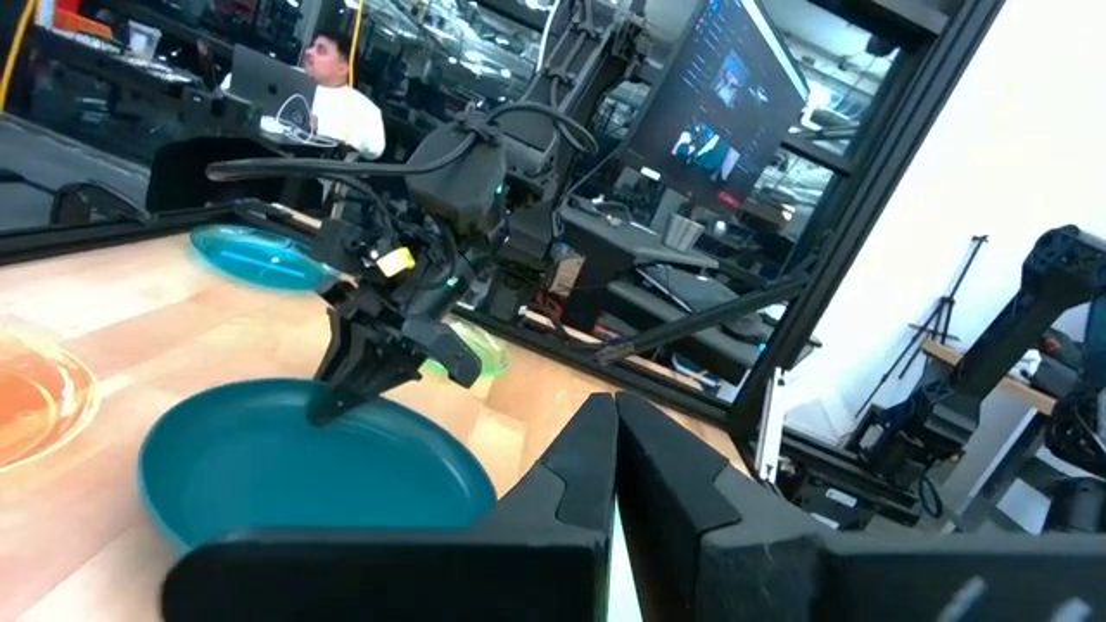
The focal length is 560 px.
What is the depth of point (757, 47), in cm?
108.6
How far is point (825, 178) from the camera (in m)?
3.28
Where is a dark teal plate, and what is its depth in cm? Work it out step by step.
Position in the image: (244, 469)
Edge pixels: (141, 472), (461, 444)
Span in the image = sqrt((461 - 141)^2 + (472 - 444)^2) = 321 px
Physical span: about 18.8 cm
Distance = focal length * physical span / span in the image = 560 * 18.8 / 321 = 32.8 cm
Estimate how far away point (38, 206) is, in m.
2.29
